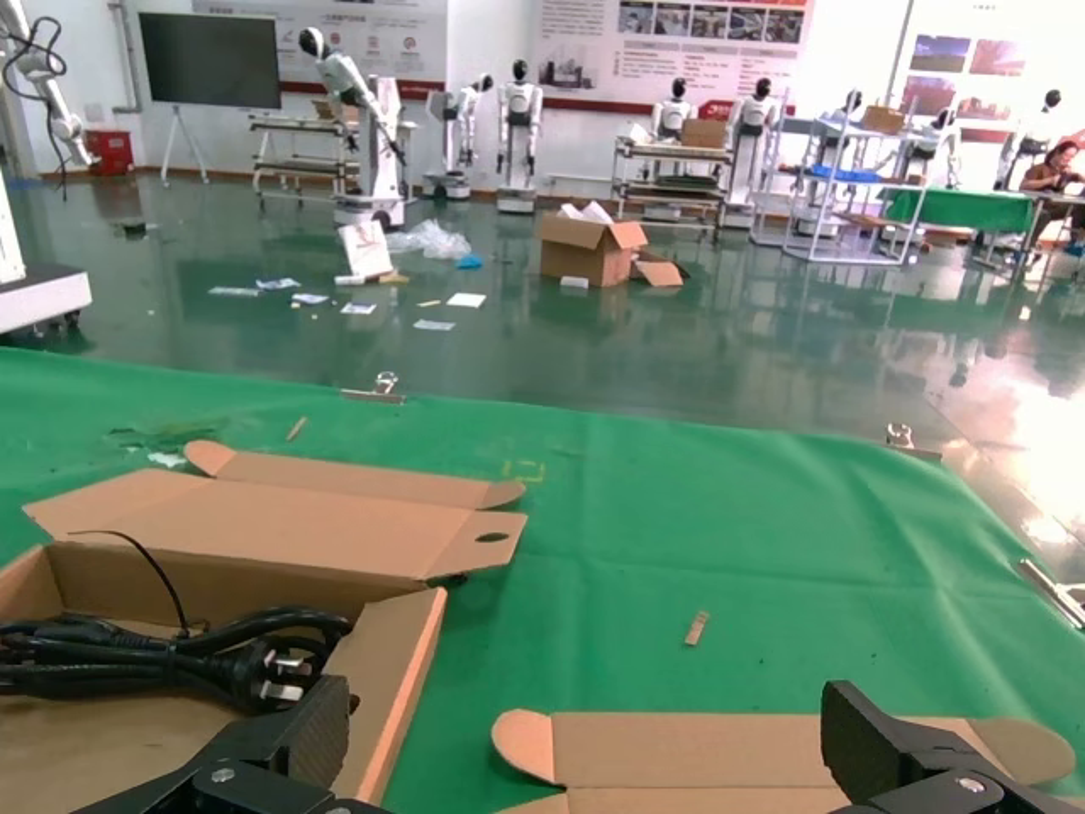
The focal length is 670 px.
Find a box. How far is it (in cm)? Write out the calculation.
Position in the image: (589, 250)
Opposite edges: (543, 246), (630, 256)
Size in the image = √((630 − 543)² + (256 − 246)²) = 88 px
Actual size ≈ 55.0 cm
Distance = focal length × actual size ÷ size in the image = 670 × 55.0 ÷ 88 = 418.8 cm
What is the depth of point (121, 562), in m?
0.401
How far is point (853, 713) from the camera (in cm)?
13.4
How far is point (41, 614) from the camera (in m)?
0.395
